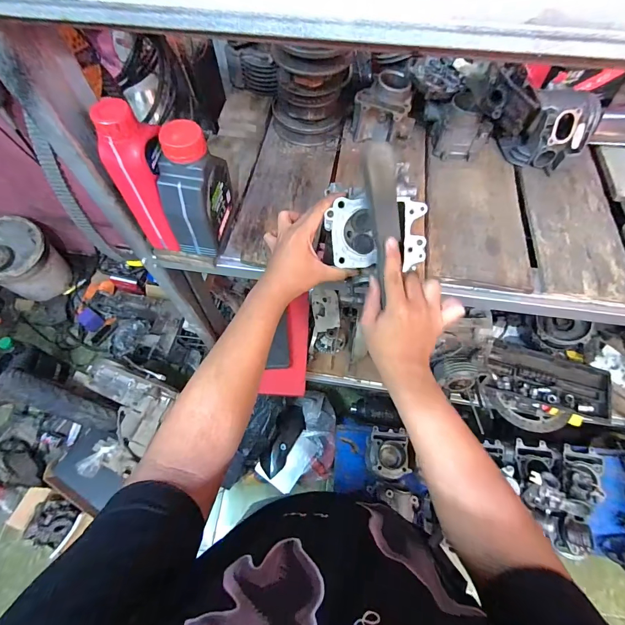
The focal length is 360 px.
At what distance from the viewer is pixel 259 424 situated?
1229 mm

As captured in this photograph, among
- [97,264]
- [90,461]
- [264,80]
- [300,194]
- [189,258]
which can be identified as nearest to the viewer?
[189,258]

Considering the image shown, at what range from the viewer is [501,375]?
3.448ft

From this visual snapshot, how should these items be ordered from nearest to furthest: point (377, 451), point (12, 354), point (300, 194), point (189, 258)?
point (189, 258) → point (300, 194) → point (377, 451) → point (12, 354)

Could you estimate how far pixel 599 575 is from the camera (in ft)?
3.967

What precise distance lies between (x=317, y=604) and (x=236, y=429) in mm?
193

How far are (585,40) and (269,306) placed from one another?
368mm

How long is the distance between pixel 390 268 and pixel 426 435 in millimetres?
199

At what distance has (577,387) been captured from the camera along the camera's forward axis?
106.8cm

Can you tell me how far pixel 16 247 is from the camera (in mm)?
1453

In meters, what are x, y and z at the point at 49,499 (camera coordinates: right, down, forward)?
(-0.948, 0.674, 1.296)

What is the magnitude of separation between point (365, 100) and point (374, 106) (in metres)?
0.022

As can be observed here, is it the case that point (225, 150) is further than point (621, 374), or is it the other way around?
point (621, 374)

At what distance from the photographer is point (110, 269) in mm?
1685

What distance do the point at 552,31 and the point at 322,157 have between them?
0.498 m

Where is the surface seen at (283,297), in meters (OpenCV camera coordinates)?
(-0.039, -0.019, 0.470)

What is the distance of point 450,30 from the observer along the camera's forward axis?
0.807 feet

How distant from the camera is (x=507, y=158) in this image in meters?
0.710

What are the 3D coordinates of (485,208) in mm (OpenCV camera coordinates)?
(316, -189, 654)

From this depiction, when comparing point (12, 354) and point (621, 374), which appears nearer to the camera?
point (621, 374)

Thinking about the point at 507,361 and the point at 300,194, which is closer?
the point at 300,194

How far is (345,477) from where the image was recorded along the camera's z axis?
3.297 ft

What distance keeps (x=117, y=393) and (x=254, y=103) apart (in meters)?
1.021
